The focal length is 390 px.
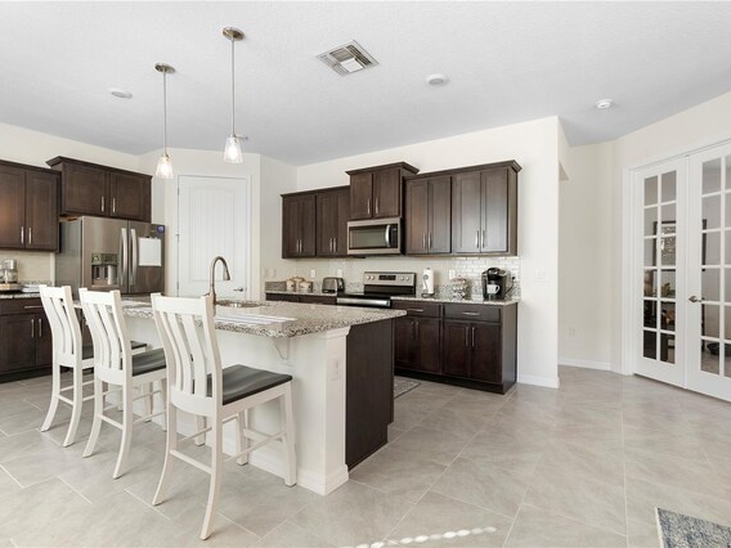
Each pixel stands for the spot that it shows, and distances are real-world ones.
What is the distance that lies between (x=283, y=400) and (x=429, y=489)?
2.91 ft

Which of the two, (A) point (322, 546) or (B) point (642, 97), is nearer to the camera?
(A) point (322, 546)

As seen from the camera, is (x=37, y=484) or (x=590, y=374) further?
(x=590, y=374)

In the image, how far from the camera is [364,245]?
470 centimetres

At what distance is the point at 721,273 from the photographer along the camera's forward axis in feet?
11.1

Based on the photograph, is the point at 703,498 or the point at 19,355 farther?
the point at 19,355

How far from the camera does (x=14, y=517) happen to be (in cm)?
185

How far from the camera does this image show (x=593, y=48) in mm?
2618

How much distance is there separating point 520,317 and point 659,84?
232cm

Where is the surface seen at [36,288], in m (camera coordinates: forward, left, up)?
(4.39, 3.54, -0.16)

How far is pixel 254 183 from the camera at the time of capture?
5.29 metres

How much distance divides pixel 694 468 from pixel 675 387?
1.91 metres

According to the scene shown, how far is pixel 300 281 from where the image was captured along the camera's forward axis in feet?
18.5

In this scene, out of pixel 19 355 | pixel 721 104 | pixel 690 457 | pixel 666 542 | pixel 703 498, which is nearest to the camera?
pixel 666 542

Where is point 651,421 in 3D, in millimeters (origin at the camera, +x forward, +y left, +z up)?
(2935, -2188, -1124)

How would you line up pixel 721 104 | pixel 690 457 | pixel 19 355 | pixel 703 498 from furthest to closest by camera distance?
pixel 19 355 → pixel 721 104 → pixel 690 457 → pixel 703 498

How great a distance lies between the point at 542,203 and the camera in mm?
3917

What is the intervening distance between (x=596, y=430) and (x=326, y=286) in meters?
3.67

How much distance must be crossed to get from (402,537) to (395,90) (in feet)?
10.3

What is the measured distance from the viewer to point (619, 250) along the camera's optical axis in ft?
14.2

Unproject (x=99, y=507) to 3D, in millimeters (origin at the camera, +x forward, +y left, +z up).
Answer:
(1921, 1257, -1108)

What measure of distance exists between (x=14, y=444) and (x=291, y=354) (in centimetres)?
200

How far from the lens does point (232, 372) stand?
7.15ft
